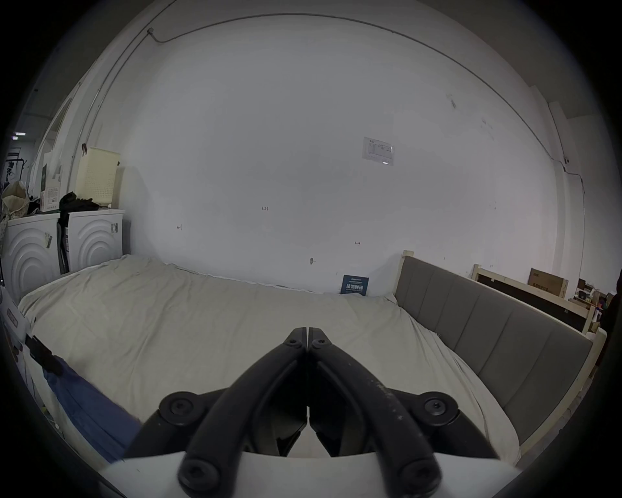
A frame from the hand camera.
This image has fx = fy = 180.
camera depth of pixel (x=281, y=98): 99.7 centimetres
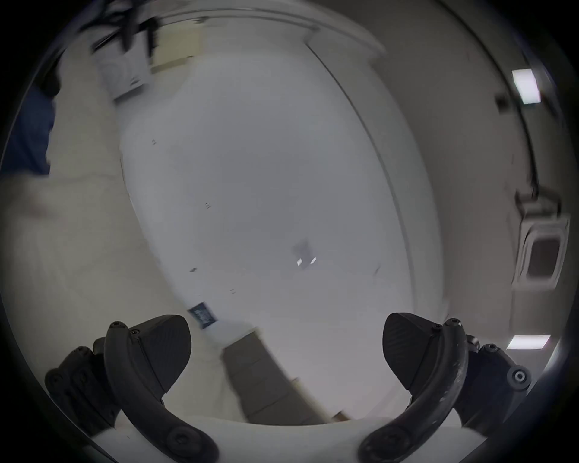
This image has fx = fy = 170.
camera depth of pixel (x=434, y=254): 222.8 centimetres
